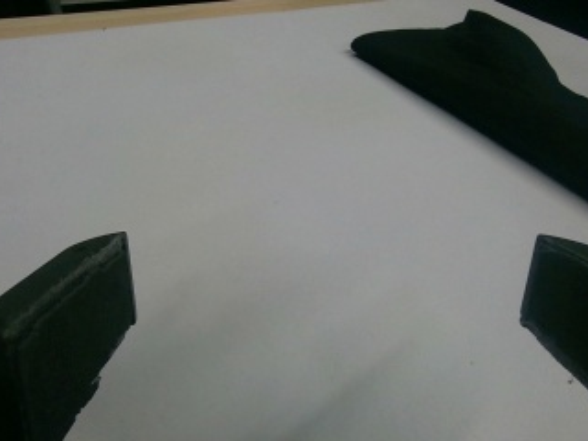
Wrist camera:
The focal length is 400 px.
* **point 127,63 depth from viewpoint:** 31.0 centimeters
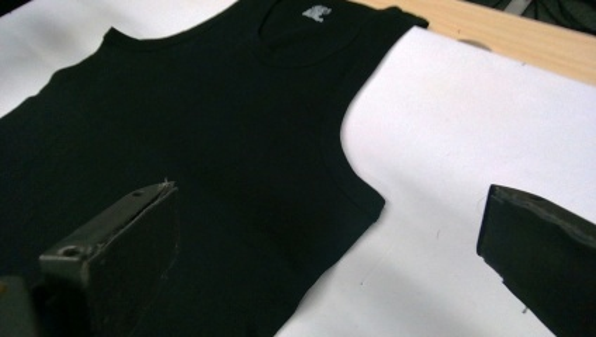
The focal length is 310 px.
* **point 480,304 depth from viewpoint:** 17.7 centimeters
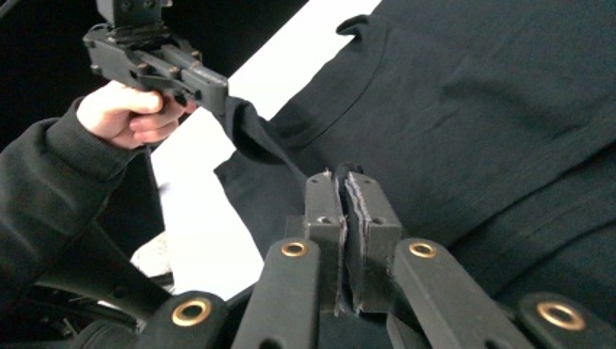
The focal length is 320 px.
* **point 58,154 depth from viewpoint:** 31.5 centimeters
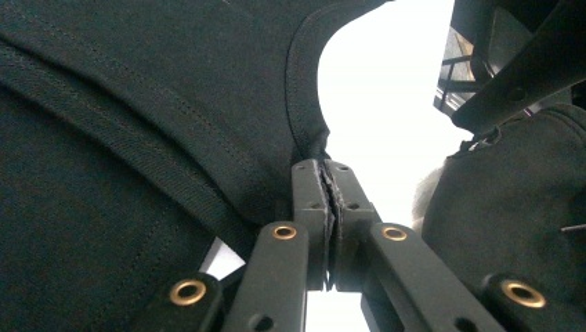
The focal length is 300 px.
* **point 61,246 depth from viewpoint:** 9.0 centimeters
